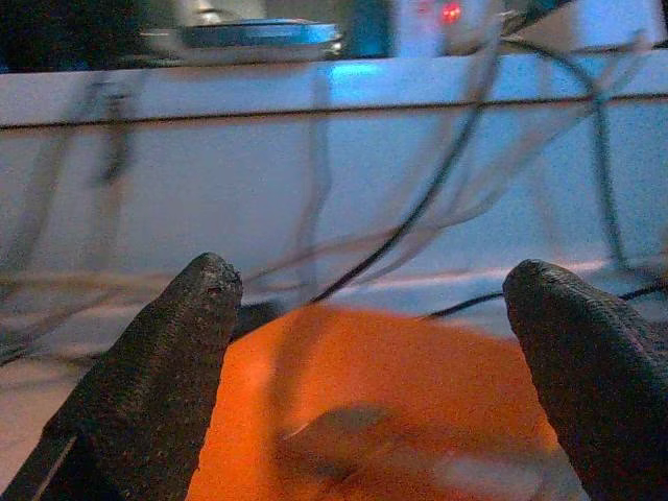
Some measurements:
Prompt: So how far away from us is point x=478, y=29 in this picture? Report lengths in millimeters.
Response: Around 365 mm.

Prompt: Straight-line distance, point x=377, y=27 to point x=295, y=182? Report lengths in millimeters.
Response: They're about 164 mm apart.

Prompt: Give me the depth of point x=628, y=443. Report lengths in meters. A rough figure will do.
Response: I'd estimate 0.06 m.

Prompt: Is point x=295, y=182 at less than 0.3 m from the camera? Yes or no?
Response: no

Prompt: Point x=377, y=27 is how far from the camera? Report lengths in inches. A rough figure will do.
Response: Estimated at 15 in.

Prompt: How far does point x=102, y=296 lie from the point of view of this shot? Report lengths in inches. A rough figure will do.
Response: Close to 15 in.

